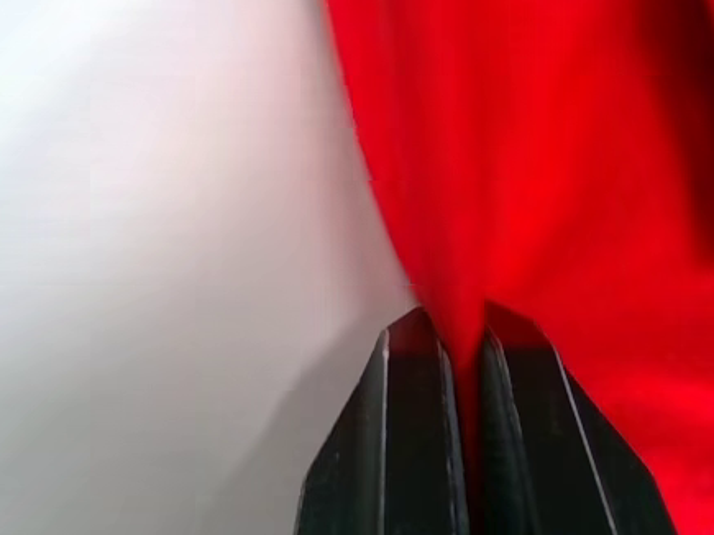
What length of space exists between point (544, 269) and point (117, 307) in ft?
0.214

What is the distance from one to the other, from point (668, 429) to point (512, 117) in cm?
5.6

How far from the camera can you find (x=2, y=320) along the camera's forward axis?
0.313 ft

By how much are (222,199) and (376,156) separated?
0.026 m

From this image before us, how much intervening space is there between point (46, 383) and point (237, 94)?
0.054 metres

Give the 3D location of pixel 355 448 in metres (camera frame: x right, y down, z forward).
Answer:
(0.000, 0.018, 0.066)

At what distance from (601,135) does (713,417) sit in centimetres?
5.0

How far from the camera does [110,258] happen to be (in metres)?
0.100

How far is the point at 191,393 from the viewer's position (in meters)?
0.093

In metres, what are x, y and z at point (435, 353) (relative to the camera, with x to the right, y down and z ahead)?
(0.009, 0.010, 0.077)

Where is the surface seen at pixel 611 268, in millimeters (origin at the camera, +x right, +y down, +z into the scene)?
(42, 0, 103)

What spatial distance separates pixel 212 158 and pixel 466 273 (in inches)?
1.82

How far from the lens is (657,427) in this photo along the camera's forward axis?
9.4 centimetres

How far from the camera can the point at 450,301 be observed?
0.089 meters

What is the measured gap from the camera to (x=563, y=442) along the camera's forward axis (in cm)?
6.4

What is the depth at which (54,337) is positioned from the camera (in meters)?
0.095

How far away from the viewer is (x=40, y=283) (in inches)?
3.85

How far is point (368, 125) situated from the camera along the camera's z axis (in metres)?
0.105
